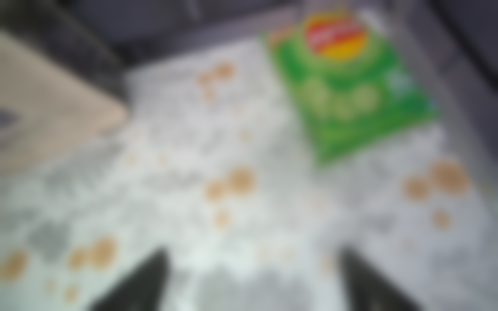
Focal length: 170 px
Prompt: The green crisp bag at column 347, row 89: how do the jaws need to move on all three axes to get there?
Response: 0.113 m to the right, 0.062 m up, 0.160 m forward

